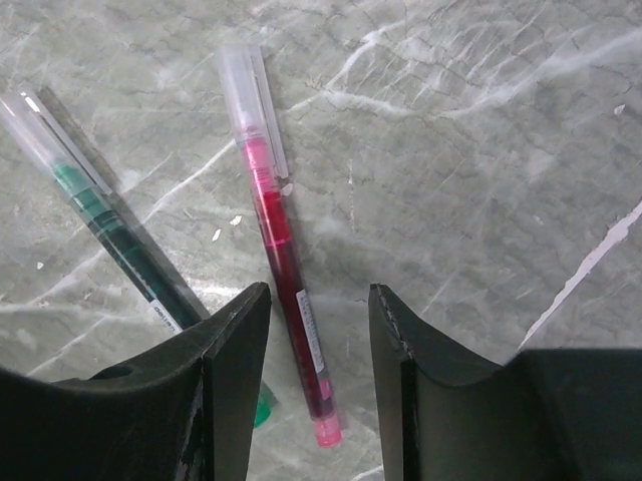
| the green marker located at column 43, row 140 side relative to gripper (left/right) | left |
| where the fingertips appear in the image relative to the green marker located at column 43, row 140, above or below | below |
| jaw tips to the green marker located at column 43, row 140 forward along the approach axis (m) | 0.038 |
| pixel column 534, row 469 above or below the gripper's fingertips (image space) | below |
